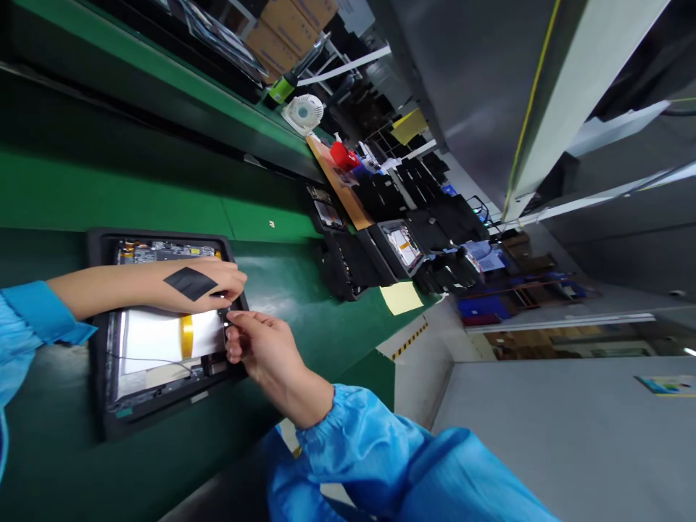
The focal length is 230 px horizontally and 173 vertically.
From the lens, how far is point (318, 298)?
468 mm

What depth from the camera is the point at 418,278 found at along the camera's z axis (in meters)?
1.028

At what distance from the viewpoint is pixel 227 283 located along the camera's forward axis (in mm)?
226

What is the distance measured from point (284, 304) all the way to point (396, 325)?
444 millimetres

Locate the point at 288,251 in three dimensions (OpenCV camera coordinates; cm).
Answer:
(-12.6, -2.5, 46.1)

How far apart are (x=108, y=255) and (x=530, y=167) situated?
0.655 m

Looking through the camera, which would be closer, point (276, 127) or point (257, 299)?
point (257, 299)

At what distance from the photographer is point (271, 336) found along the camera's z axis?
0.782 ft

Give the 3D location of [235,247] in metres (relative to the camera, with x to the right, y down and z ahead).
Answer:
(-0.193, -0.029, 0.357)

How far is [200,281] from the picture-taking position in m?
0.195

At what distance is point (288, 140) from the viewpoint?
83.9 centimetres

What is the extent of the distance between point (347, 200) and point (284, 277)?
0.543m

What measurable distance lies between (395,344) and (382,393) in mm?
1438

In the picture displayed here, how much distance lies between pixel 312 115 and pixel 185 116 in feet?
2.048

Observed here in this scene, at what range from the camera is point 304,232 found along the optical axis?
540 millimetres

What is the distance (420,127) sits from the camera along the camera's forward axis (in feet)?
3.539

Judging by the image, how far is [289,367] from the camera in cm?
22.7

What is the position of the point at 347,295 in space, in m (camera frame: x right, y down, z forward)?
(-0.004, 0.101, 0.513)

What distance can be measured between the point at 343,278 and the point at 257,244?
0.211 m
